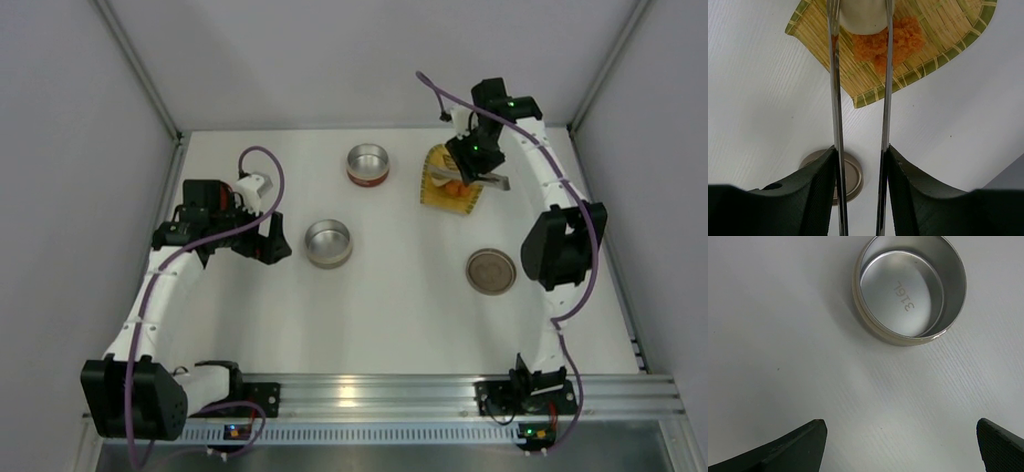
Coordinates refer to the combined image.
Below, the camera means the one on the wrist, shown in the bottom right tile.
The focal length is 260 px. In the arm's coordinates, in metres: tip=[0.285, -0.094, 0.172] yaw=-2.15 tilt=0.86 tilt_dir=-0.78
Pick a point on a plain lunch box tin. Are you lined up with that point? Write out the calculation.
Plain lunch box tin: at (911, 288)
Going straight down, the gripper lands at: (870, 404)
Offset right in the picture ≈ 0.047 m
Offset up in the picture ≈ 0.133 m
Picture right, in the arm's axes = (cos(yaw), sin(yaw)) = (cos(-2.15), sin(-2.15)) = (-0.547, -0.837)
Picture up, in the arm's axes = (-sin(yaw), cos(yaw)) = (0.837, -0.547)
Move = offset right * picture right + offset up * picture up = 0.047 * (-0.547, -0.837) + 0.133 * (0.837, -0.547) = (0.086, -0.112) m
Goal = tip + move = (0.285, -0.094) + (0.086, -0.112) = (0.371, -0.206) m
Distance to move = sqrt(0.086^2 + (-0.112)^2) = 0.141 m
Lined up (within 0.02 m)? 0.141 >= 0.02, so no
